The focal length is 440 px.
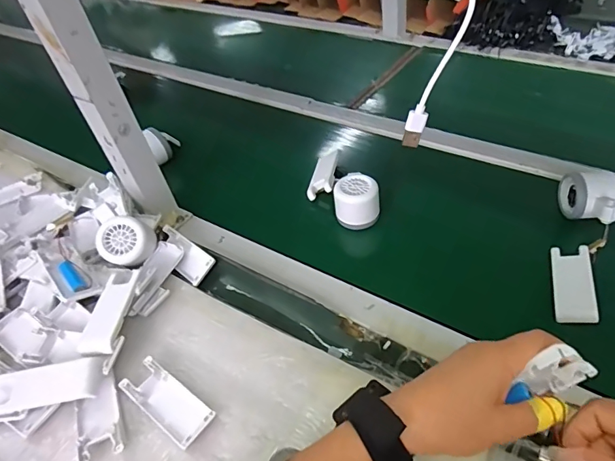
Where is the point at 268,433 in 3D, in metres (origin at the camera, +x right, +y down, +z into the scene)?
(-0.035, 0.183, 0.402)

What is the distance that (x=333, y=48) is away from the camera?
47.53 inches

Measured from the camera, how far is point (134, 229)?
53.7 cm

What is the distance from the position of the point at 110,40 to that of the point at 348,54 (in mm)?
1318

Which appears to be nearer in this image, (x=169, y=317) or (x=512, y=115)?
(x=169, y=317)

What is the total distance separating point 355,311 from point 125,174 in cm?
34.2

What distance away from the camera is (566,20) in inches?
36.25

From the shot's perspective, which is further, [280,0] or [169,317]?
[280,0]

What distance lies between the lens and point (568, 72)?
0.783 metres

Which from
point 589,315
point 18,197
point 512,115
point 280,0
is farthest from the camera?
point 280,0

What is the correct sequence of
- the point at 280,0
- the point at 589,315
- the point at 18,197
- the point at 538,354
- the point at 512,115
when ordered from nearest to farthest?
1. the point at 538,354
2. the point at 589,315
3. the point at 18,197
4. the point at 512,115
5. the point at 280,0

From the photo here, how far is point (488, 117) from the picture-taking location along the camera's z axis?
2.915ft

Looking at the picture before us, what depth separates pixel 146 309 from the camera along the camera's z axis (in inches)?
20.44

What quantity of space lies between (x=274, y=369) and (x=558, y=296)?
1.014ft

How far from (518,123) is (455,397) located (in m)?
0.737

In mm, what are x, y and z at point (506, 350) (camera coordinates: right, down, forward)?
(133, 81, 287)

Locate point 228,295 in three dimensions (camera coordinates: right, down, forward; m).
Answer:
(-0.092, 0.076, 0.529)

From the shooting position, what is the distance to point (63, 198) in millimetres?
650

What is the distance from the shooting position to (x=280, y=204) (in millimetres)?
728

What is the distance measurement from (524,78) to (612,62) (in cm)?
15.8

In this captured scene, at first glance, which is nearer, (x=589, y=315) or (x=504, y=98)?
(x=589, y=315)

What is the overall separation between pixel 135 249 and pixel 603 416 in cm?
48.3

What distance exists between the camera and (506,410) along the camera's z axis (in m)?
0.276
